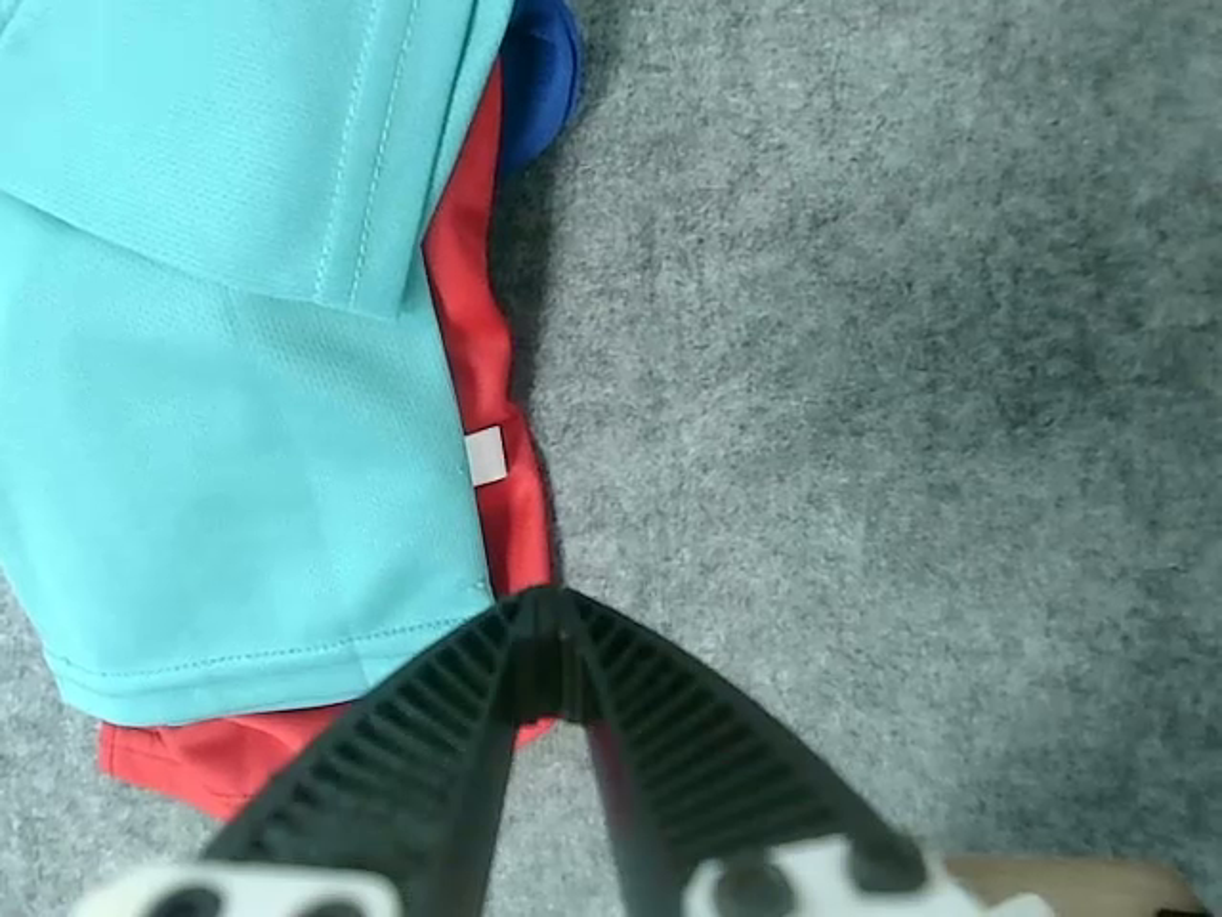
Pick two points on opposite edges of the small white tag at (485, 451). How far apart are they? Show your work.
Physical size ≈ 1.3 cm
Opposite edges: (481, 431), (491, 481)
Apparent size = sqrt((491 - 481)^2 + (481 - 431)^2) = 51 px
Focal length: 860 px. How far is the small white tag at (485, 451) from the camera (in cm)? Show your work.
Depth = focal length * physical size / apparent size = 860 * 1.3 / 51 = 21.9 cm
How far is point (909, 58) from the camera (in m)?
0.20
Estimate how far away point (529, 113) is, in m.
0.20
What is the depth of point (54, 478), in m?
0.20
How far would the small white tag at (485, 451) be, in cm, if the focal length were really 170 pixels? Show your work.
Depth = focal length * physical size / apparent size = 170 * 1.3 / 51 = 4.3 cm
